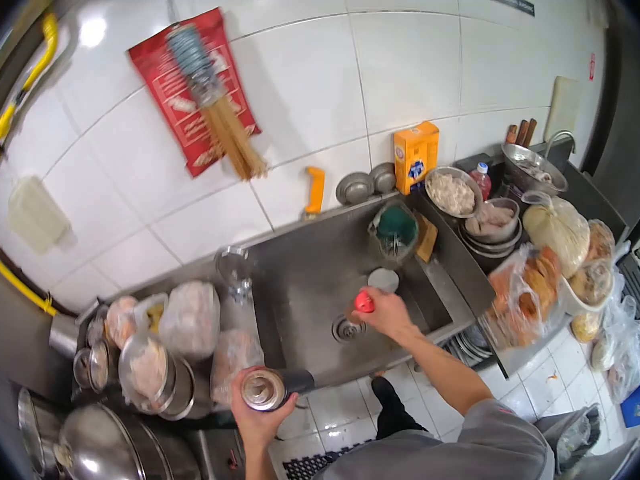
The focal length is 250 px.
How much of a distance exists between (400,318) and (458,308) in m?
0.220

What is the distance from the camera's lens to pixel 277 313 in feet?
2.916

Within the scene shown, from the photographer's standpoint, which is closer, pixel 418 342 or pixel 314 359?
pixel 418 342

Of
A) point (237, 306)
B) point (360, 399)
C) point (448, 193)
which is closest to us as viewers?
point (448, 193)

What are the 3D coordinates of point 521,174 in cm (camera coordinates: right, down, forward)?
(59.2, -19.4, 52.8)

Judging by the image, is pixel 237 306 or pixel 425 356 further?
pixel 237 306

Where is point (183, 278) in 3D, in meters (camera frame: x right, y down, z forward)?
(-0.418, 0.116, 0.671)

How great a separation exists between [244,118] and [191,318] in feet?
1.555

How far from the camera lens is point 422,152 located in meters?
0.568

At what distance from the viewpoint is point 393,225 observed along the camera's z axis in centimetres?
64.6

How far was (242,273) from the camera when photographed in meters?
0.707

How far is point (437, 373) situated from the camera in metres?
0.367

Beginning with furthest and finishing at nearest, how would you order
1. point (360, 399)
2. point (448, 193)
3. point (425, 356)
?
point (360, 399) > point (448, 193) > point (425, 356)

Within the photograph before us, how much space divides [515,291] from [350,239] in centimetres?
50.2

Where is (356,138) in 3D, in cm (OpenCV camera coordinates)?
(8.5, -24.0, 54.7)

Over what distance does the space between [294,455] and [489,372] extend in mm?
1109

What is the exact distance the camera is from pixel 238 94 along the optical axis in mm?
359

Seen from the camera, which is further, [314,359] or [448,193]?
[314,359]

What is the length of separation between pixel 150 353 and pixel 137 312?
7.44 inches

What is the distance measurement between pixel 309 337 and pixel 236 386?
53.1 centimetres

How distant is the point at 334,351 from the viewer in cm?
78.1

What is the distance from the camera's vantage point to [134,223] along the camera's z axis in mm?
505

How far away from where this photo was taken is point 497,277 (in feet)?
1.562
